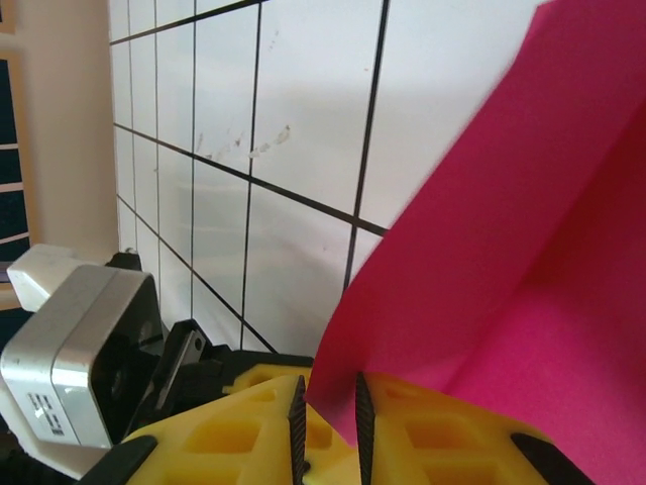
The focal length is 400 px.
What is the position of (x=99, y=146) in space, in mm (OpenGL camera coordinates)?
(-329, 148, -582)

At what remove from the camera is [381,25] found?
0.153m

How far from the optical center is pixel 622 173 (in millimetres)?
96

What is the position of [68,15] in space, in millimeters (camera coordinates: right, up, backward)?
(-334, 303, -518)

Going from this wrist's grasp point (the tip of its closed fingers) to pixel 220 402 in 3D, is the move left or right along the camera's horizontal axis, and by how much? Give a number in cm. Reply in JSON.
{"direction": "left", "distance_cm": 2.1}

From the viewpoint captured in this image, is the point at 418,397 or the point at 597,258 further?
the point at 597,258

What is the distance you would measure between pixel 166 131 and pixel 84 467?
1.019ft

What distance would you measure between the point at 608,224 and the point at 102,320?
0.137m

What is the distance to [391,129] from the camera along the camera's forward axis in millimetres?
155

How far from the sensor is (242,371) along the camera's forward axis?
16.6 centimetres

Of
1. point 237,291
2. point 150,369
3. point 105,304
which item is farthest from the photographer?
point 237,291

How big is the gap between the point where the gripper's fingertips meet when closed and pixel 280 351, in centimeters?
15.7

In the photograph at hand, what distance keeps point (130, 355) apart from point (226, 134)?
0.184 meters

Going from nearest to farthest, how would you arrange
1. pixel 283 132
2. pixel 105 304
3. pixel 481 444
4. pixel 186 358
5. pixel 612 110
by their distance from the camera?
pixel 481 444 < pixel 612 110 < pixel 105 304 < pixel 186 358 < pixel 283 132

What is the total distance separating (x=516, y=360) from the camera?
124mm

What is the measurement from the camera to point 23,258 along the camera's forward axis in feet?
0.452

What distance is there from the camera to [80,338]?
0.105 meters

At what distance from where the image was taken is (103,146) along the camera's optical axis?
58.5 centimetres

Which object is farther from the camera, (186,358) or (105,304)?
(186,358)

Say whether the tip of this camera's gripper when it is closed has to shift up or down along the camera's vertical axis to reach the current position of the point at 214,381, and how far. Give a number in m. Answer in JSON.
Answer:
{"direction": "down", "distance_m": 0.021}

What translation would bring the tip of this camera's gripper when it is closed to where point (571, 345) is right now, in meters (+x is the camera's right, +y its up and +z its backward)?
(0.068, 0.007, -0.018)

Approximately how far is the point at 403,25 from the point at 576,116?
0.081 meters

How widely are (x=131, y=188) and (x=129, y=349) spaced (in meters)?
0.439

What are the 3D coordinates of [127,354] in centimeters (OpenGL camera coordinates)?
(-5.9, -3.3, -12.0)

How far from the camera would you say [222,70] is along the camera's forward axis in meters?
0.266

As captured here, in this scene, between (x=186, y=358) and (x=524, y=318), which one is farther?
(x=186, y=358)

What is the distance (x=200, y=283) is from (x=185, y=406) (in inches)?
7.77
